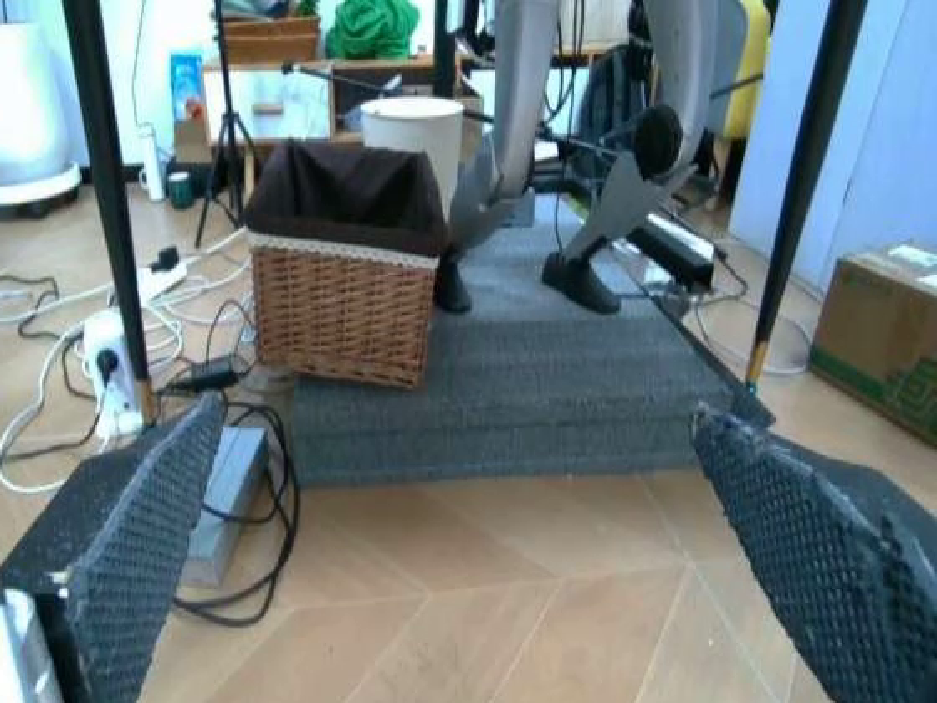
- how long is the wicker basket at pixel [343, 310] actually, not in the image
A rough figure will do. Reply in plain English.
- Looks like 29 cm.
